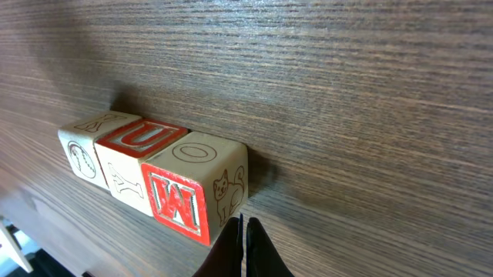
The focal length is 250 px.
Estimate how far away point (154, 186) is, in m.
0.10
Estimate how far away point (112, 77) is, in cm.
13.0
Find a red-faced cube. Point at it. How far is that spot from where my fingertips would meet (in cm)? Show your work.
Where the fingertips would meet: at (243, 229), depth ≈ 9.5 cm
Red-faced cube: at (196, 172), depth ≈ 8.6 cm
Ahead = object depth - fingertip depth = 8.6 - 9.5 = -0.9 cm
Right of the fingertips ≈ -1.6 cm
Down from the fingertips ≈ -2.3 cm
Straight-line distance = sqrt(ahead^2 + right^2 + down^2) = sqrt((-0.9)^2 + (-1.6)^2 + (-2.3)^2) = 2.9 cm
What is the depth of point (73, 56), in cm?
14.0
